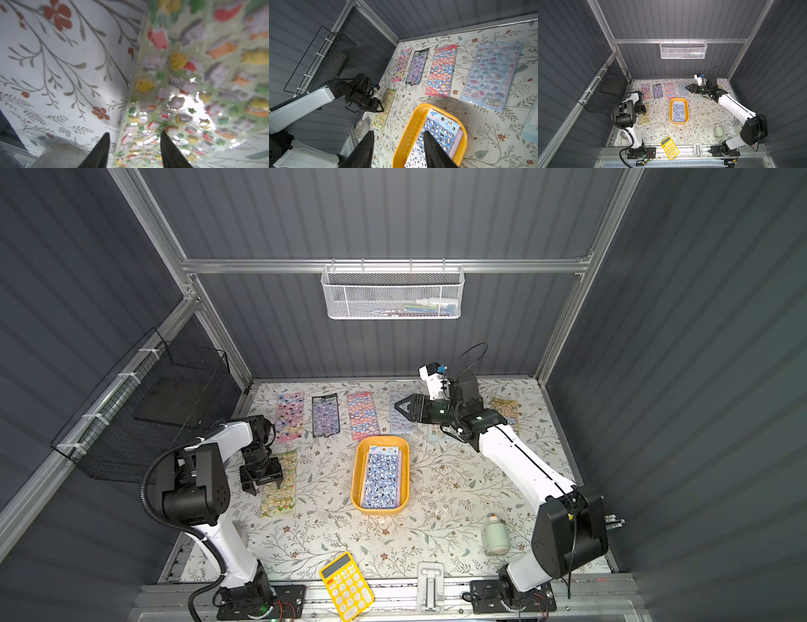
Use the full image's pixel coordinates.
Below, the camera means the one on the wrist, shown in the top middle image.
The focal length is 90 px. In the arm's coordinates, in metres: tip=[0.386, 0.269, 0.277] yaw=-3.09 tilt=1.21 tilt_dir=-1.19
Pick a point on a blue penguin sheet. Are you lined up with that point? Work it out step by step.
Blue penguin sheet: at (439, 131)
Going straight down, the gripper lands at: (460, 147)
Offset right in the image: about -0.047 m
Offset up in the image: about 0.042 m
Image right, in the arm's axes = (cos(yaw), sin(yaw)) = (cos(-3.09), sin(-3.09)) = (-0.999, -0.052)
Image up, in the arm's axes = (-sin(yaw), cos(yaw)) = (0.052, -0.999)
Move = offset right * image right + offset up * image up = -0.047 * (-0.999, -0.052) + 0.042 * (0.052, -0.999) = (0.049, -0.040) m
New position = tip + move = (0.386, 0.269) + (0.049, -0.040) = (0.435, 0.229) m
Length of the move = sqrt(0.049^2 + (-0.040)^2) = 0.063 m
Lined up (within 0.02 m)? 0.063 >= 0.02, so no
